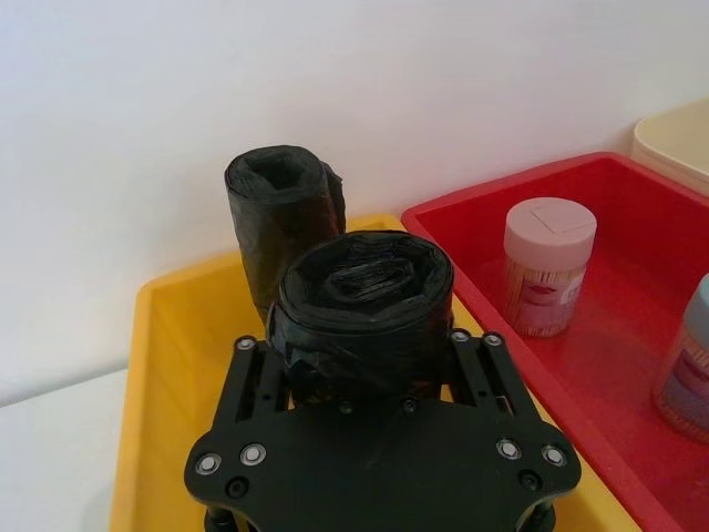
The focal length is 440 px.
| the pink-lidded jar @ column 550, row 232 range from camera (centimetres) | 25.8 |
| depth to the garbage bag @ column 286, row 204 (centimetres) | 16.7 |
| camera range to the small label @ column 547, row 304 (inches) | 11.0 |
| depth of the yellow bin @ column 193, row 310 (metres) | 0.311 |
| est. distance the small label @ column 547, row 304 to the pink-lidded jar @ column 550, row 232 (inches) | 2.0 |
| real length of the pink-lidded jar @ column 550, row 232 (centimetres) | 9.4 |
